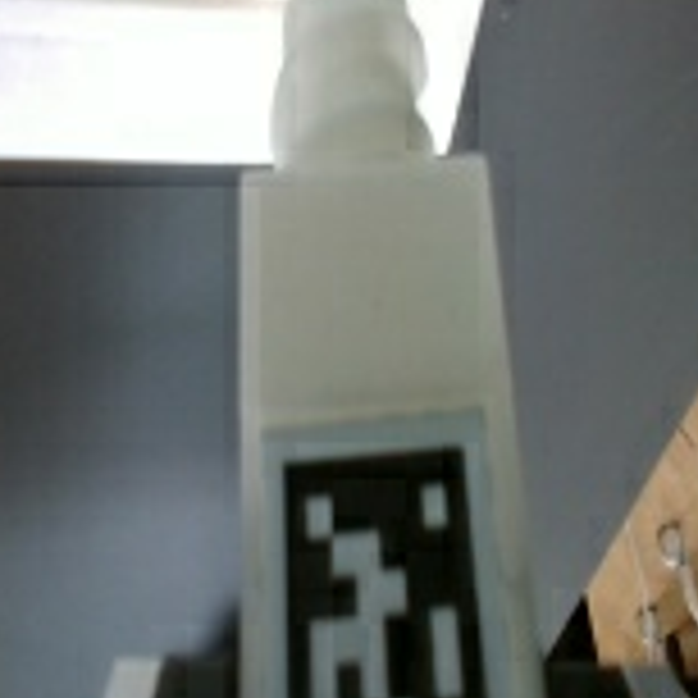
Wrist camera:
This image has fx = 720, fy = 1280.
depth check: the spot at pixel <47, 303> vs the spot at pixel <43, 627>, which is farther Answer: That's the spot at pixel <43, 627>.
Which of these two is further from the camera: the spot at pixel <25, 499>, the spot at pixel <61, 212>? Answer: I'd go with the spot at pixel <25, 499>.
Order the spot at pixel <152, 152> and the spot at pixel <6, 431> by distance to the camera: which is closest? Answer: Should be the spot at pixel <152, 152>.
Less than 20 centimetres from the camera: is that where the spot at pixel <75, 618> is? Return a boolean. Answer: false
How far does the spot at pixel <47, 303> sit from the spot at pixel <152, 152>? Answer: They're about 8.7 centimetres apart.
